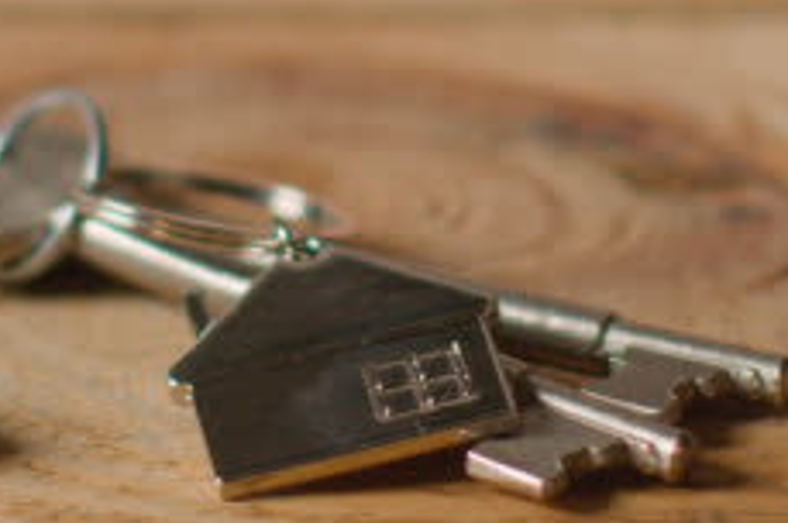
**Question:** Okay, and how long is the metal key ring loop at (x=211, y=232)? No need to be exact. Tell me briefly.
**Answer:** I make the metal key ring loop at (x=211, y=232) about 0.03 m.

